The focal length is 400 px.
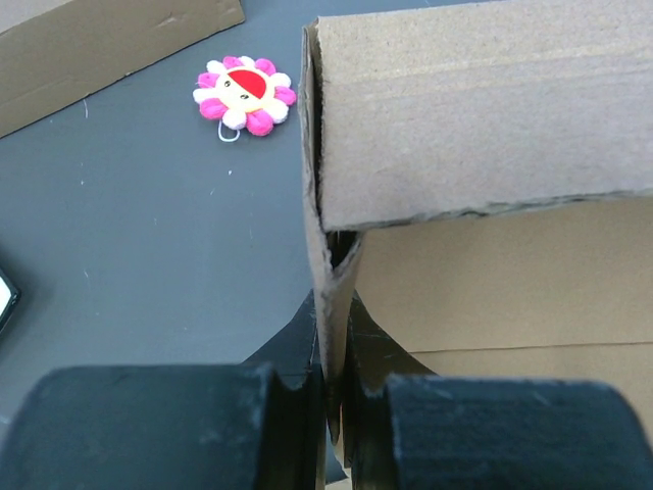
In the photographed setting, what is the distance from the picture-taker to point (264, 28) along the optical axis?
0.314 meters

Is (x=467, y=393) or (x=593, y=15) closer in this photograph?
(x=467, y=393)

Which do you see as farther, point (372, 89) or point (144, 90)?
point (144, 90)

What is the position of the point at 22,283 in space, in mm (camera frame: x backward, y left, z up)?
(-253, 198, -24)

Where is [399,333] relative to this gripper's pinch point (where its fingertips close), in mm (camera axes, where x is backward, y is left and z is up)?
(-54, -34, -25)

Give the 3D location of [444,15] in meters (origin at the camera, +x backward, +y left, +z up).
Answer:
(-0.086, -0.025, 0.050)

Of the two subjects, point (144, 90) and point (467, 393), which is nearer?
point (467, 393)

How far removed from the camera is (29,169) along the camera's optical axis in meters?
0.282

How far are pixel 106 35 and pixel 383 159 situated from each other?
0.293 meters

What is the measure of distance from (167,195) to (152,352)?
103 mm

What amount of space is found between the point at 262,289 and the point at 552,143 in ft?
0.640

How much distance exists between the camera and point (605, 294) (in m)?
0.186

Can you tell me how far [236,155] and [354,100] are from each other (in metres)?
0.212

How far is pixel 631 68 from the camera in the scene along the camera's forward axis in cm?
7.4

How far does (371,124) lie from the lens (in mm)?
74

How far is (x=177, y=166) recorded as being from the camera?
0.275 metres

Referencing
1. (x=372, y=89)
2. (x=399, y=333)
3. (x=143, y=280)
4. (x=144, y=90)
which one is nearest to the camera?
(x=372, y=89)

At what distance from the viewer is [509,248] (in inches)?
6.79

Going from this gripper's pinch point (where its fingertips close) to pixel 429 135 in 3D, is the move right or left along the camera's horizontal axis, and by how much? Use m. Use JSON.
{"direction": "right", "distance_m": 0.017}

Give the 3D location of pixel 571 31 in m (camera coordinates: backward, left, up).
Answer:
(-0.080, -0.049, 0.044)

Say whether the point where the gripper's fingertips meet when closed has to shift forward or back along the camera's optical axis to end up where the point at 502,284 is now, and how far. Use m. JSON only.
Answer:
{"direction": "forward", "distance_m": 0.034}

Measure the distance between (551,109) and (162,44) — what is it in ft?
1.015

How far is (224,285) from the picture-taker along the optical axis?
0.243 m

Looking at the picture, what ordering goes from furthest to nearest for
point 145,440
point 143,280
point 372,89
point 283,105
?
point 283,105, point 143,280, point 372,89, point 145,440

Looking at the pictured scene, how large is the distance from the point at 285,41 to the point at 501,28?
0.857 feet

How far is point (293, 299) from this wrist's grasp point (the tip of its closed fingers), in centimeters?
9.2

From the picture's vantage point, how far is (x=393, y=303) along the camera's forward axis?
18.9cm
